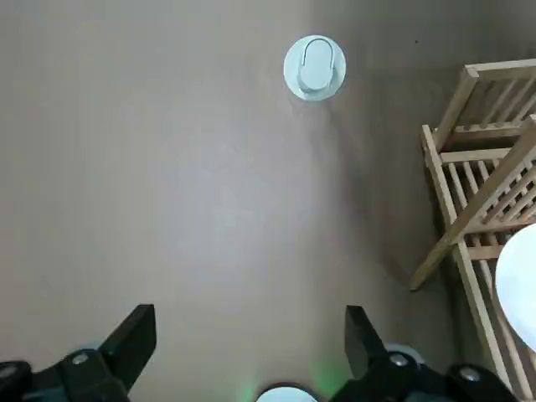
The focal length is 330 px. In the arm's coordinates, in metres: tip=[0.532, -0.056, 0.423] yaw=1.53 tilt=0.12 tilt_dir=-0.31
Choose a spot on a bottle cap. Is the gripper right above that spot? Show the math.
Bottle cap: pixel (313, 67)
Where the gripper would land: (277, 175)
Error right in the picture ~ 0.039 m
Error up in the picture ~ 0.138 m
Picture right, in the arm's axes = (cos(yaw), sin(yaw)) = (cos(1.53), sin(1.53)) = (0.041, 0.999)
Picture up, in the arm's axes = (-sin(yaw), cos(yaw)) = (-0.999, 0.041)
Move = error right * picture right + error up * picture up = 0.039 * (0.041, 0.999) + 0.138 * (-0.999, 0.041) = (-0.136, 0.045) m
Target = tip + move = (0.532, -0.056) + (-0.136, 0.045) = (0.396, -0.011) m
Length of the move = sqrt((-0.136)**2 + 0.045**2) = 0.143 m
Lined up (within 0.02 m)? 0.143 >= 0.02, so no
